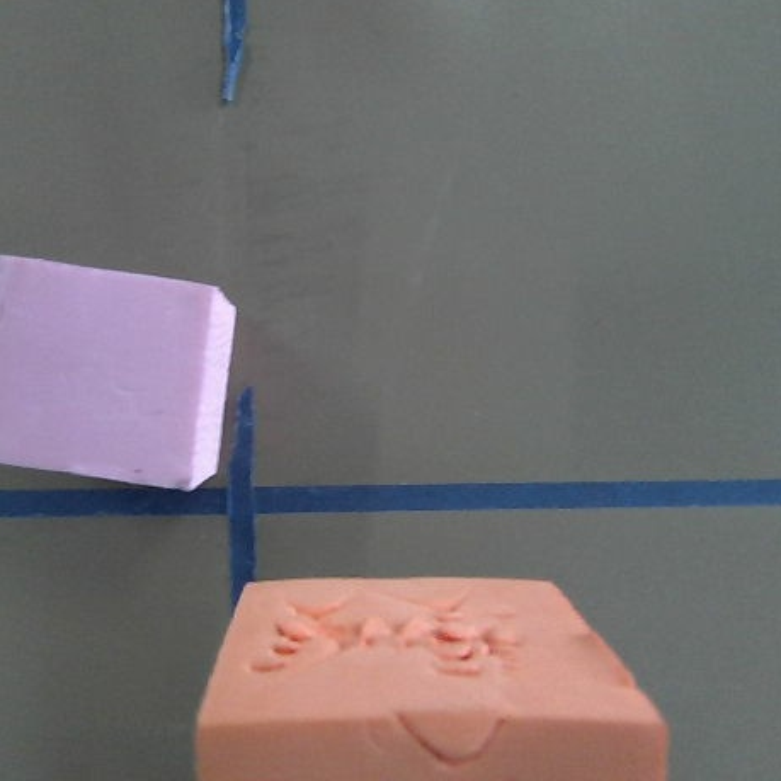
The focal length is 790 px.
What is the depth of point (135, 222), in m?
0.284
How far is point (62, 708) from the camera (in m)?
0.279
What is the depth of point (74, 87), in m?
0.284
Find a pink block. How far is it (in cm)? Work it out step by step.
Location: (104, 363)
Edges: (90, 475), (119, 272)
Span in pixels = sqrt((119 - 90)^2 + (475 - 272)^2) = 205 px
Actual span ≈ 5.8 cm
Depth = focal length * actual span / span in pixels = 790 * 5.8 / 205 = 22.4 cm
